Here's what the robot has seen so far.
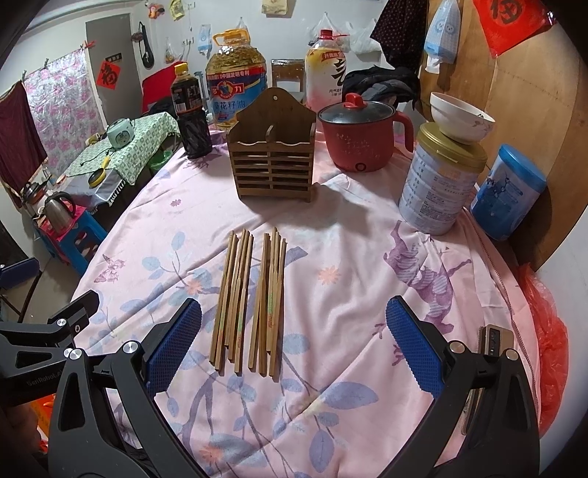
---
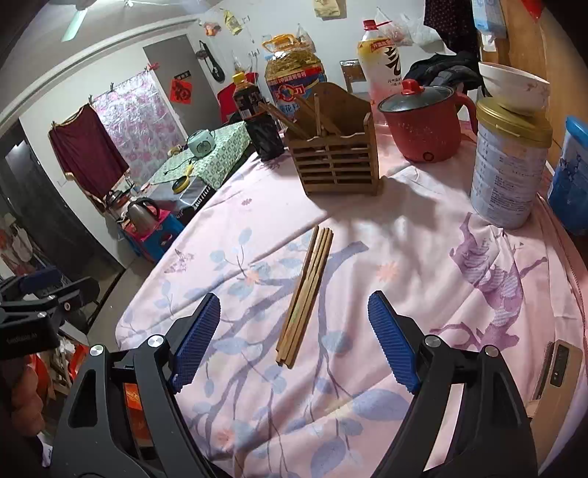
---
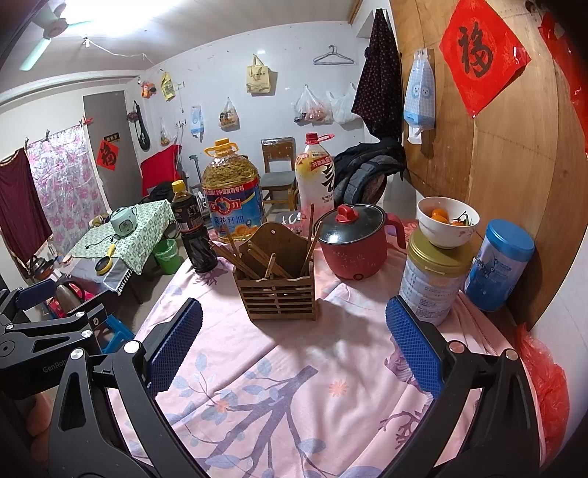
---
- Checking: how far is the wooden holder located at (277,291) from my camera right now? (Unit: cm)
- Around 41 centimeters.
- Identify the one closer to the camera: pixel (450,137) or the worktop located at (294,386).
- The worktop located at (294,386).
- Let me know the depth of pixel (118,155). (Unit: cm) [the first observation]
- Around 121 centimeters.
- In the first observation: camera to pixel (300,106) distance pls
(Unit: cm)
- Around 34 centimeters.
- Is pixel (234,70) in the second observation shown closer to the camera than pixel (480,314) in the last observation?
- No.
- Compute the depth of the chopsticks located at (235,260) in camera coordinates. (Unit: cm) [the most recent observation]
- Around 39 centimeters.
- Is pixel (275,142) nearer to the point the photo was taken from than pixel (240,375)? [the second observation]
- No.
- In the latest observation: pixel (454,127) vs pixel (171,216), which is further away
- Pixel (171,216).
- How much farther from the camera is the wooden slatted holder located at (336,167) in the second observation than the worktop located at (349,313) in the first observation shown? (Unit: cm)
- 9 centimeters.
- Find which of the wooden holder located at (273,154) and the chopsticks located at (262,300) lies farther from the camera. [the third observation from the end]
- The wooden holder.
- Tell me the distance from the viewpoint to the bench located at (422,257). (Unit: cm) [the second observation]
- Around 27 centimeters.
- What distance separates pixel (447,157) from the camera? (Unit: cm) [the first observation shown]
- Around 26 centimeters.
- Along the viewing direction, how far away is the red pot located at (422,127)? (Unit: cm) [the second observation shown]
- Around 33 centimeters.
